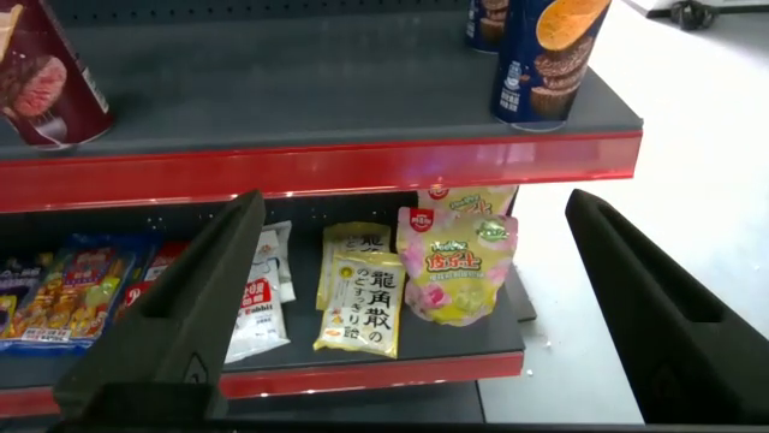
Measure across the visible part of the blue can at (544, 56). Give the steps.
Actual size ≈ 6.4 cm
Opposite edges: (502, 43), (586, 70)
Size in pixels = √((586 − 502)² + (70 − 43)²) = 88 px
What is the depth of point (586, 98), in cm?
34.6
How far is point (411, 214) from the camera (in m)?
0.584
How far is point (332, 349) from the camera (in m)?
0.631
